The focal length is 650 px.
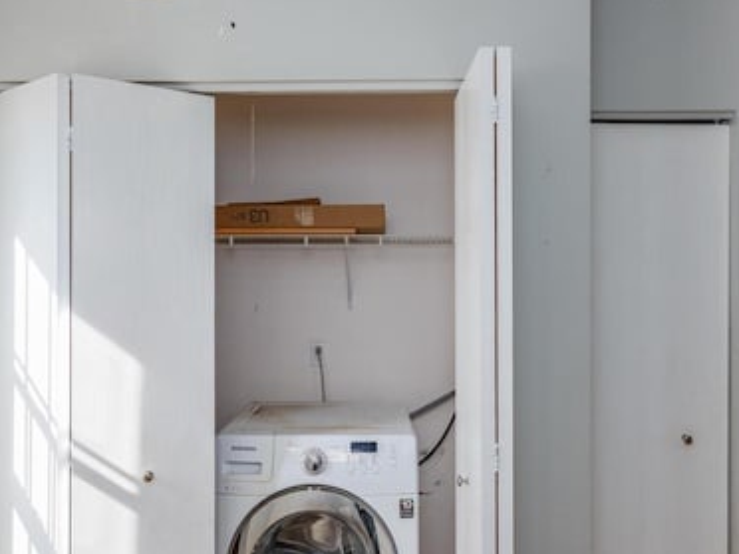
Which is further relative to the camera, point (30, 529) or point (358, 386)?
point (358, 386)

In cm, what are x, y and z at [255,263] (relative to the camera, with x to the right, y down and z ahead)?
(-49, -6, 282)

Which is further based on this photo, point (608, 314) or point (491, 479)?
point (608, 314)

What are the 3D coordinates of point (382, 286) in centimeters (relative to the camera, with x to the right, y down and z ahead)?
(6, 5, 283)

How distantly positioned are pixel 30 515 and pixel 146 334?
600 millimetres

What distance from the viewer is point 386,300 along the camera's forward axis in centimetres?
283

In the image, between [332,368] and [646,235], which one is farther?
[332,368]

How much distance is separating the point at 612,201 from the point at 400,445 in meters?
1.12

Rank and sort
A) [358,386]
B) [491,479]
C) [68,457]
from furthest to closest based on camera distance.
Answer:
[358,386], [68,457], [491,479]

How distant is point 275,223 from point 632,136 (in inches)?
51.4

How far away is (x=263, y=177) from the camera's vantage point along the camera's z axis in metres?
2.84

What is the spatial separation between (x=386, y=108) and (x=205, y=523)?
1792mm

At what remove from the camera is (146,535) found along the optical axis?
1.84 meters

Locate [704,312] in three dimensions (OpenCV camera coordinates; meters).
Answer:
(1.16, 0.13, 2.22)

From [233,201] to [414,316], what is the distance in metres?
0.94

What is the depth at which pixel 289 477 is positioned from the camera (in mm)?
1999

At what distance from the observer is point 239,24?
6.46 ft

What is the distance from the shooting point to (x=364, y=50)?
1954 mm

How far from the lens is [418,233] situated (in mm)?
2826

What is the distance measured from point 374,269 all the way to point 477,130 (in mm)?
1311

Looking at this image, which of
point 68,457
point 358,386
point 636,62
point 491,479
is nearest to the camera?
point 491,479

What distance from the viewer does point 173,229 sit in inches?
74.5

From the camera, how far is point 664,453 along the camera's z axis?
2.22m
